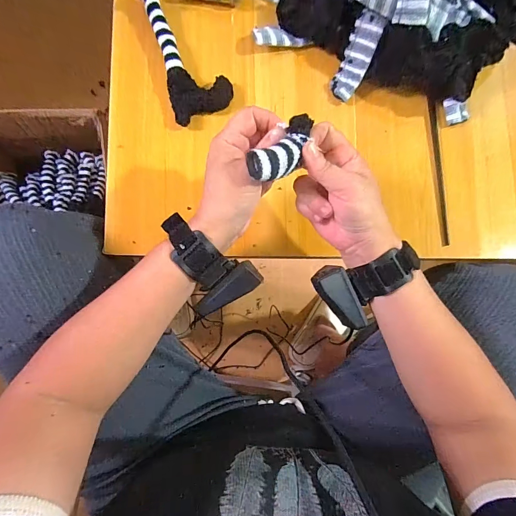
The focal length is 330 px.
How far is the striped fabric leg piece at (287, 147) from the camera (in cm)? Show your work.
Edge pixels: (248, 173), (313, 122)
True span ≈ 7.0 cm
Span in pixels = √((313 - 248)² + (173 - 122)²) = 83 px
Distance = focal length × true span / span in pixels = 330 × 7.0 / 83 = 27.8 cm
